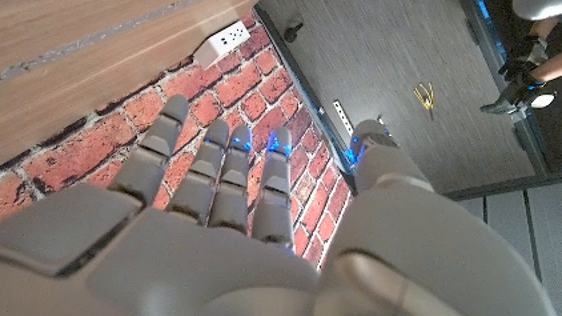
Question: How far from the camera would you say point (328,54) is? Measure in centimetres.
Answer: Approx. 199.4 centimetres.

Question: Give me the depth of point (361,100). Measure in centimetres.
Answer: Approx. 205.5 centimetres.

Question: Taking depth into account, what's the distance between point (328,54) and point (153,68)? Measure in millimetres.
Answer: Approx. 1616 millimetres.

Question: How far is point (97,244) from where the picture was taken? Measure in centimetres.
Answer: Approx. 5.9 centimetres.

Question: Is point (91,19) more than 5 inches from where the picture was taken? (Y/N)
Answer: Y.

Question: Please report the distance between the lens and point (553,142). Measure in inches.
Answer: Approx. 68.0 inches.

